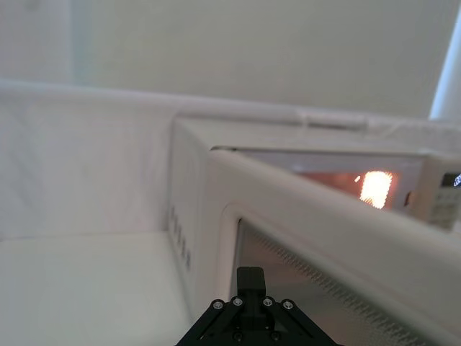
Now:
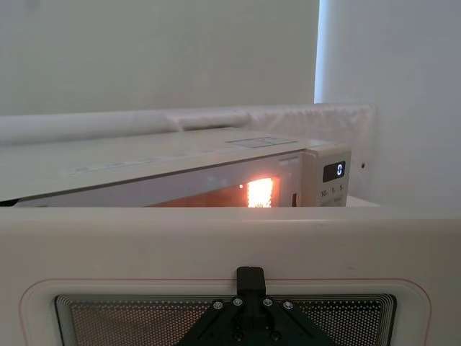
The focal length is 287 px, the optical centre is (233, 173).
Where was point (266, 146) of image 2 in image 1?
[390, 148]
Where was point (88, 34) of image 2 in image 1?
[245, 39]
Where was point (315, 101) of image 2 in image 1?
[431, 118]
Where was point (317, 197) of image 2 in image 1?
[431, 199]
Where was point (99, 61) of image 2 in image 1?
[249, 61]
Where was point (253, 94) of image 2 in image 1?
[369, 102]
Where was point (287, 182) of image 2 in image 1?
[405, 180]
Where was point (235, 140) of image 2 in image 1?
[359, 139]
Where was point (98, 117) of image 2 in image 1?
[245, 105]
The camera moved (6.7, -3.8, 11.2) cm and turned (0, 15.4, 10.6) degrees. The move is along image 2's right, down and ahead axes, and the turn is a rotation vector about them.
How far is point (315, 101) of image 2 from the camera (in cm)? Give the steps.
Same point in image 1: (431, 118)
Lens distortion: small
Without the rotation = (431, 118) rotated by (0, -15.4, -10.6) degrees = (322, 100)
Parallax in x = 322 - 315 = 7 px, too small to triangulate
Estimated depth ≈ 101.9 cm
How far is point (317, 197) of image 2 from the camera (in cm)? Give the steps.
Same point in image 1: (431, 199)
Lens distortion: small
Without the rotation = (431, 199) rotated by (0, -15.4, -10.6) degrees = (334, 170)
Parallax in y = 170 - 197 = -27 px
Pixels from centre = 170 - 173 = -3 px
Depth = (focal length * move down - pixels from centre * move ahead) / parallax = (287 * (-3.8) - (-3) * 11.2) / (-27) = (-1090.6 - (-33.6)) / (-27) = -1057 / (-27) = 39.1 cm
